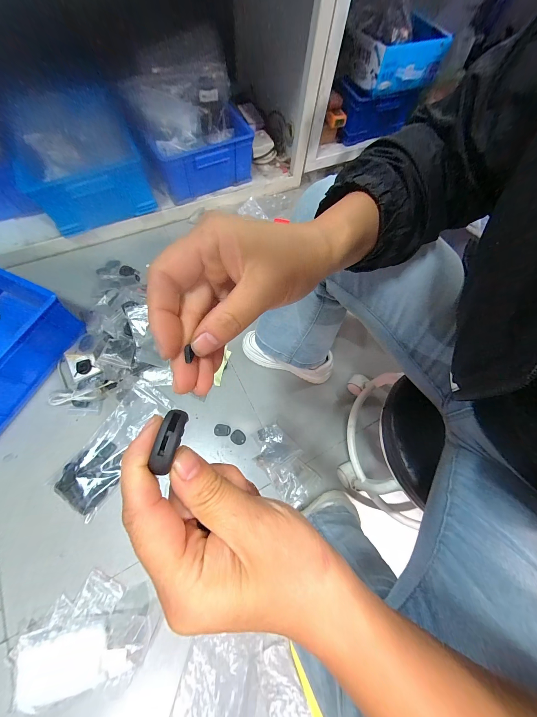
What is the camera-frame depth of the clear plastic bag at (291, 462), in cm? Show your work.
Edges: (257, 430), (309, 502)
Real size across the view ≈ 20.9 cm
Size in the image = √((309 - 257)² + (502 - 430)²) = 89 px
Focal length ≈ 250 px
Depth = focal length · real size / size in the image = 250 · 20.9 / 89 = 58.7 cm
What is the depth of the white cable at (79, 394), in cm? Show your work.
Edges: (49, 403), (116, 387)
Real size across the view ≈ 17.1 cm
Size in the image = √((116 - 49)² + (403 - 387)²) = 69 px
Depth = focal length · real size / size in the image = 250 · 17.1 / 69 = 62.0 cm
